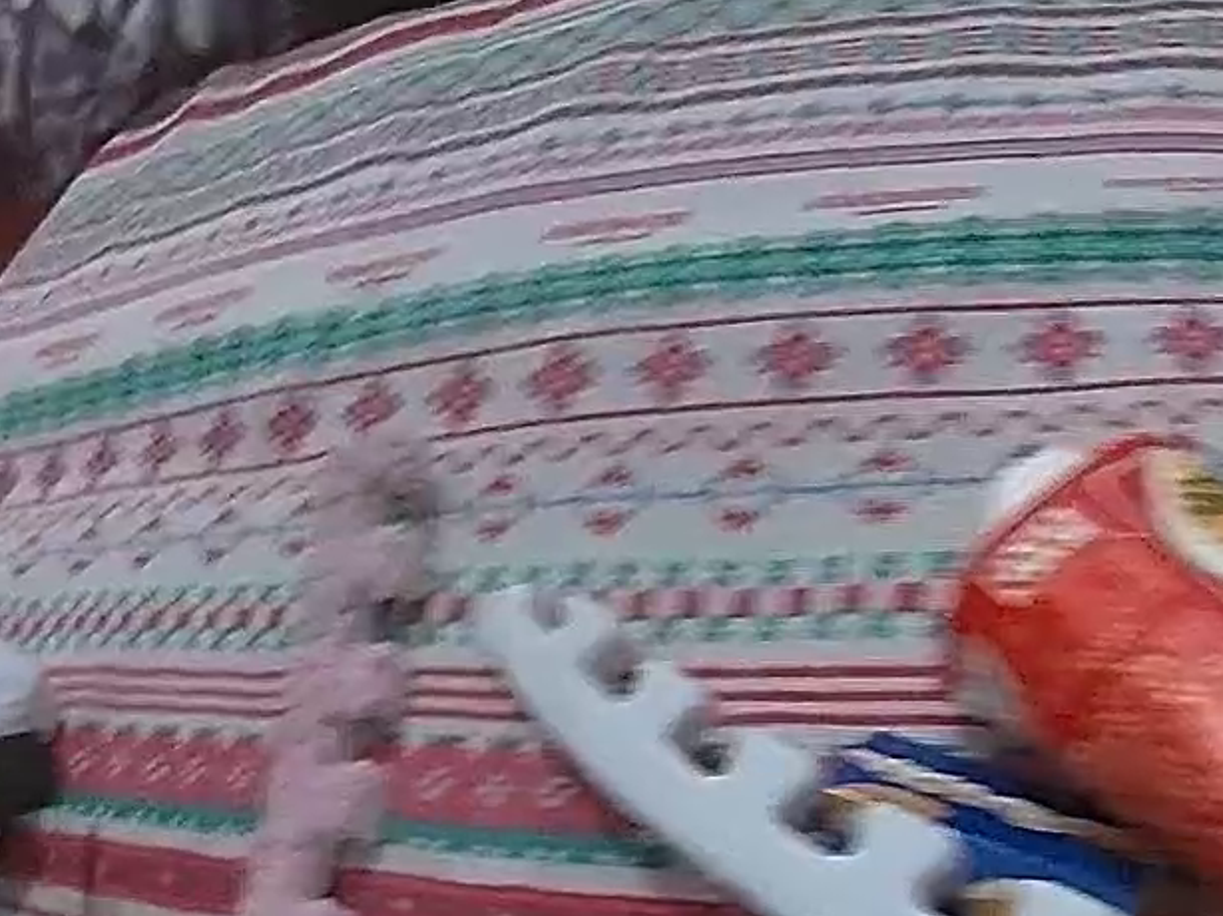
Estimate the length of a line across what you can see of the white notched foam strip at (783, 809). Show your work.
Physical size ≈ 2.6 cm
Opposite edges: (731, 899), (815, 756)
Size in the image = sqrt((815 - 731)^2 + (899 - 756)^2) = 166 px
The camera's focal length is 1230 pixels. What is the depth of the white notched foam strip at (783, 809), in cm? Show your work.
Depth = focal length * physical size / size in the image = 1230 * 2.6 / 166 = 19.3 cm
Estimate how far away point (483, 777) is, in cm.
25.0
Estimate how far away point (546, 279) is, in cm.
30.3
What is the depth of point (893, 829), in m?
0.182
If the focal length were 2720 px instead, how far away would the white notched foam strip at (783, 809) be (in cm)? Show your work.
Depth = focal length * physical size / size in the image = 2720 * 2.6 / 166 = 42.6 cm
